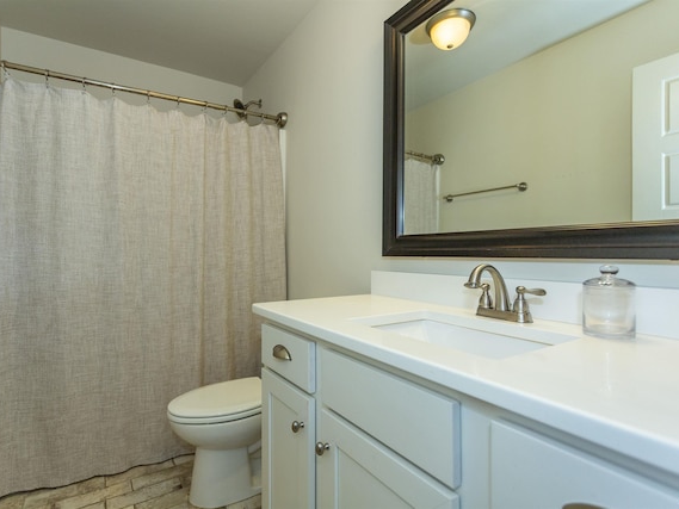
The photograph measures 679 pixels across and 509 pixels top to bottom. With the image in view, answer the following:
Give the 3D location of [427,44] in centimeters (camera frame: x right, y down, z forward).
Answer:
(32, -75, 123)

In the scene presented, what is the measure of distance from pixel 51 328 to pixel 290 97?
5.58ft

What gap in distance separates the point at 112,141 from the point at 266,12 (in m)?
1.05

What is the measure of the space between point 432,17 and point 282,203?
122 centimetres

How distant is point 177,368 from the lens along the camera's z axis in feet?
5.70

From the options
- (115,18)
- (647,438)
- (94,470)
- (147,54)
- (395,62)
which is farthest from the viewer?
(147,54)

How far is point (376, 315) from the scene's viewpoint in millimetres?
947

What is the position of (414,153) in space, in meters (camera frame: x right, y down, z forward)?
(0.28, -0.38, 1.28)

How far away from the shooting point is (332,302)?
3.90ft

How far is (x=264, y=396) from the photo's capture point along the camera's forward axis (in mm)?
1094

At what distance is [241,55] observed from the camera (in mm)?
2228

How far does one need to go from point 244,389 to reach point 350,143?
1222mm

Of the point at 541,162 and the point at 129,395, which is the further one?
the point at 129,395

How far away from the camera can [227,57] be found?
7.38ft

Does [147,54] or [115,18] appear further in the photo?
[147,54]

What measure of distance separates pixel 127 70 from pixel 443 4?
212 centimetres

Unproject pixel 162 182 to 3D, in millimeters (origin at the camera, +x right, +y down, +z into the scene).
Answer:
(-909, -368, 1730)

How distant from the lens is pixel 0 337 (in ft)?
4.53

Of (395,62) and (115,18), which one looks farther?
(115,18)

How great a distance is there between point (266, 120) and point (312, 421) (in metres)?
1.94

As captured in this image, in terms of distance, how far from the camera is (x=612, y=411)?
1.21ft

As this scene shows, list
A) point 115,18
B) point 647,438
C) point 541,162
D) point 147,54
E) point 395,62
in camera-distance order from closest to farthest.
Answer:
point 647,438 < point 541,162 < point 395,62 < point 115,18 < point 147,54

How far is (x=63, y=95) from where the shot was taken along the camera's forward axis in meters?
1.52
